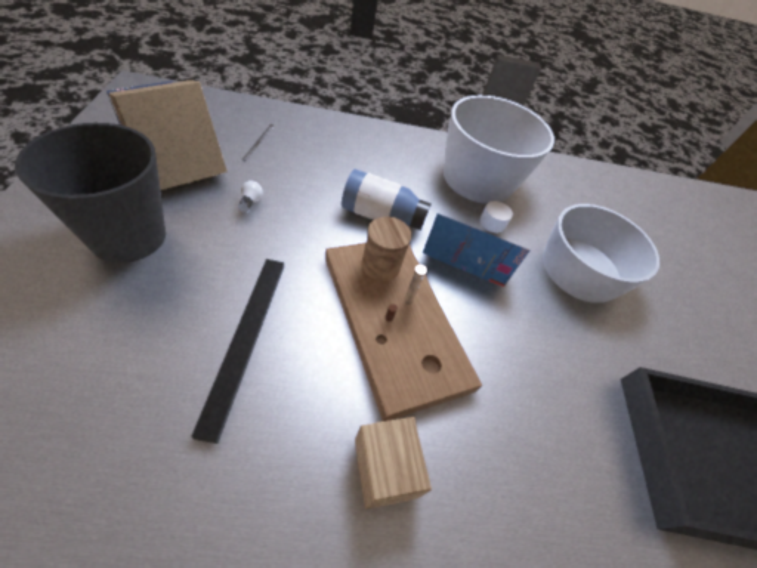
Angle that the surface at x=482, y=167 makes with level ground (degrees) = 81
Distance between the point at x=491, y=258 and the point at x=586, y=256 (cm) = 13.9
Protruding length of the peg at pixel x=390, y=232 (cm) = 4.5
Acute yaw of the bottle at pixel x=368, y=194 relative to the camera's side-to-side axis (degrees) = 19
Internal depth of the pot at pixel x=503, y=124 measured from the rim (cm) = 6.8
